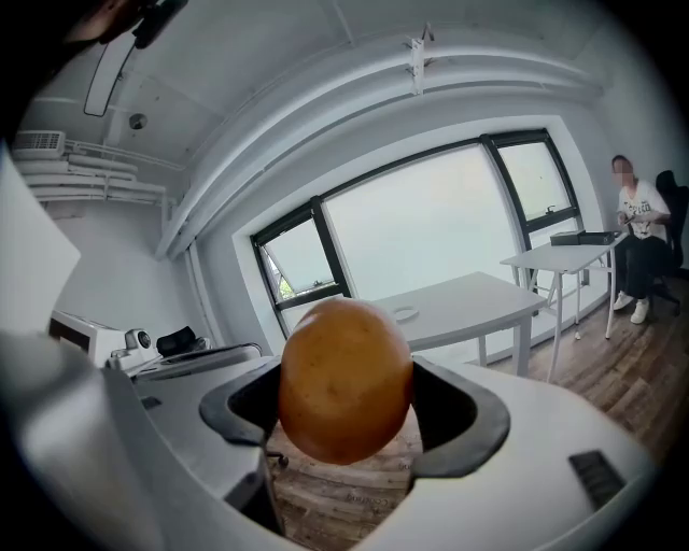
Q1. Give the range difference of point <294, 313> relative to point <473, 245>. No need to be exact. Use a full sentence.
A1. Subtracting the depth of point <473, 245> from that of point <294, 313> gives 59 centimeters.

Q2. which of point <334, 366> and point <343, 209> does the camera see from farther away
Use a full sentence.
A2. Checking point <334, 366> against point <343, 209>, the farther from the camera turns out to be point <343, 209>.

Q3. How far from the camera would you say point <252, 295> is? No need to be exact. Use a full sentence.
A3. The camera's distance to point <252, 295> comes out to 147 centimeters.

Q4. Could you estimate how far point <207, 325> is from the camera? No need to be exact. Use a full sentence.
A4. The z-distance from the camera to point <207, 325> is 147 centimeters.

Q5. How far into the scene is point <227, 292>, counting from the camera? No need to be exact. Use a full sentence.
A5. From the viewpoint of this photo, point <227, 292> is 155 centimeters away.

